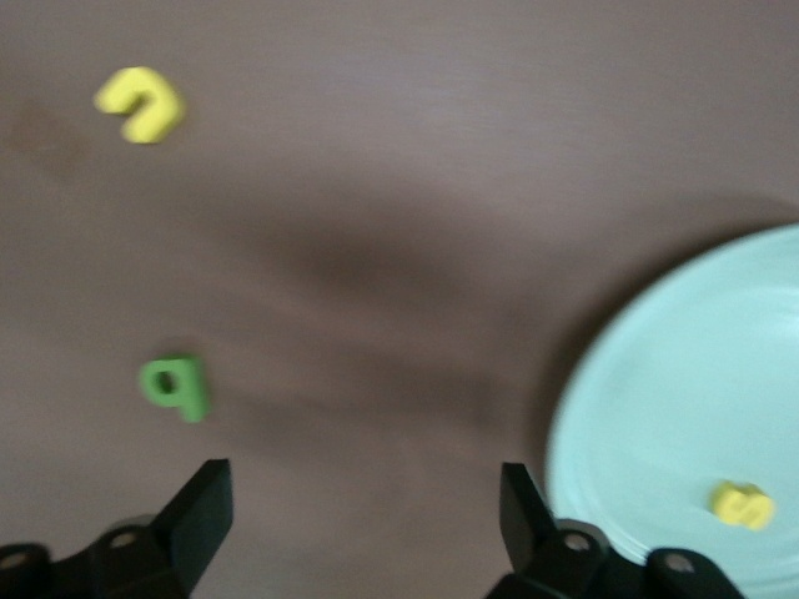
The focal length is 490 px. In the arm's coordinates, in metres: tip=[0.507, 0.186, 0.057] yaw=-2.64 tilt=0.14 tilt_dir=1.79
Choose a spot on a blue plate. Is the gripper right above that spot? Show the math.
Blue plate: pixel (681, 399)
Where the gripper would land: (383, 395)
Error right in the picture ≈ 0.135 m
Error up in the picture ≈ 0.000 m
Picture right, in the arm's axes = (cos(yaw), sin(yaw)) = (cos(-2.64), sin(-2.64)) = (-0.877, -0.481)
Picture up, in the arm's axes = (-sin(yaw), cos(yaw)) = (0.481, -0.877)
Move = error right × picture right + error up × picture up = 0.135 × (-0.877, -0.481) + 0.000 × (0.481, -0.877) = (-0.118, -0.065) m
Target = tip + move = (0.507, 0.186) + (-0.118, -0.065) = (0.389, 0.121) m
Length of the move = √((-0.118)² + (-0.065)²) = 0.135 m
Lined up (within 0.02 m)? 0.135 ≥ 0.02, so no
